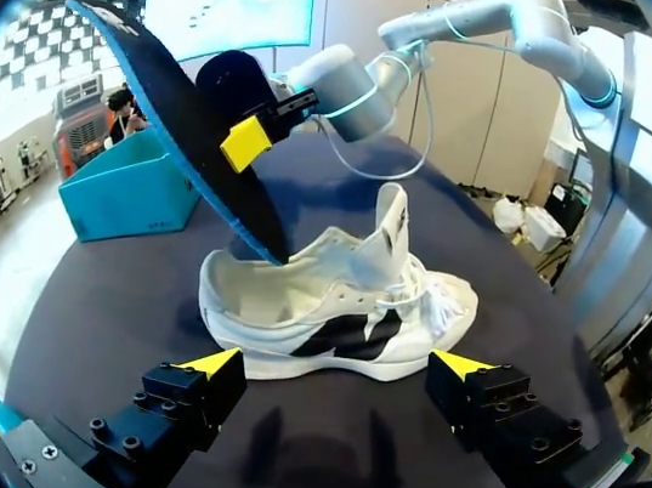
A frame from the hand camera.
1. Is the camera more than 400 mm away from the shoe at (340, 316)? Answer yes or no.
no
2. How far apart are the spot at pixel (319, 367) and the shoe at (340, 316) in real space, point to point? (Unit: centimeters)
Close to 7.8 cm.
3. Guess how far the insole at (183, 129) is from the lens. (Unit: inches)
Around 3.6 in.
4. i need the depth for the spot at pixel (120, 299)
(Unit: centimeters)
The depth is 28.2 cm.
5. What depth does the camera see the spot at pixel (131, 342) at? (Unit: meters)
About 0.233 m from the camera.
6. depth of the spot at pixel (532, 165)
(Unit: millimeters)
Roughly 2058 mm.
